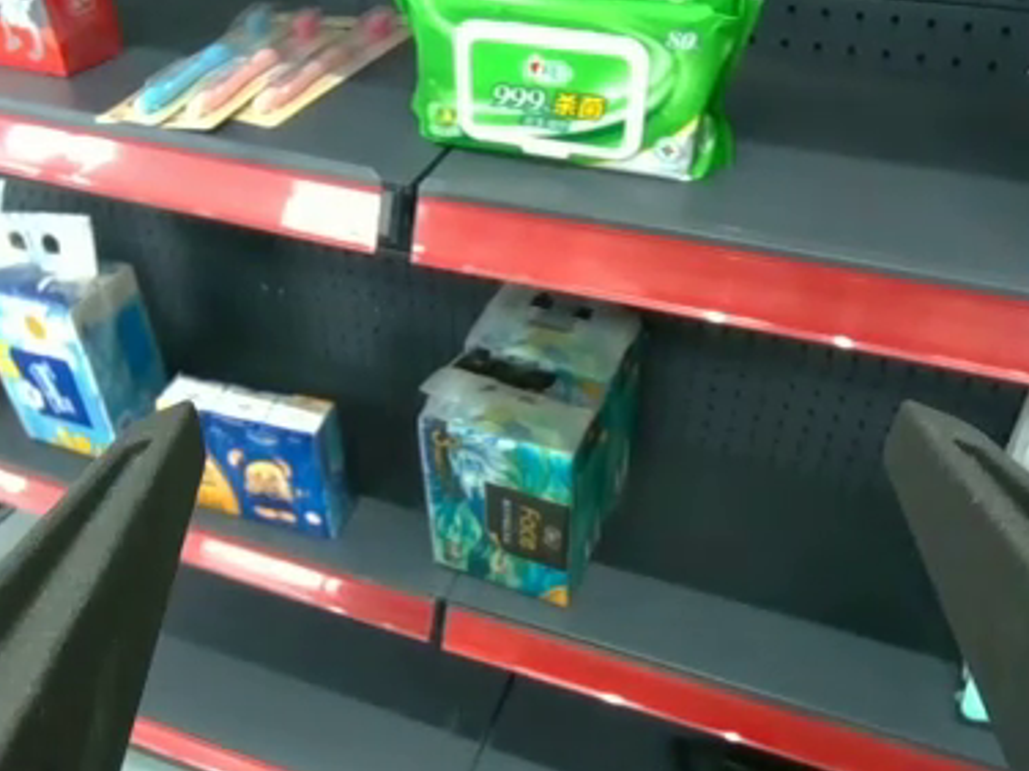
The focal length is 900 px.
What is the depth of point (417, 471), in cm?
90.4
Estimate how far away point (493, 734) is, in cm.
106.8
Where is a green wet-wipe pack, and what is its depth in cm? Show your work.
Pixel: (578, 56)
Edge pixels: (418, 52), (723, 80)
Span in pixels = √((723 - 418)² + (80 - 52)²) = 306 px
Actual span ≈ 17.8 cm
Distance = focal length × actual span / span in pixels = 900 × 17.8 / 306 = 52.4 cm
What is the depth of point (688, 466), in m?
0.892
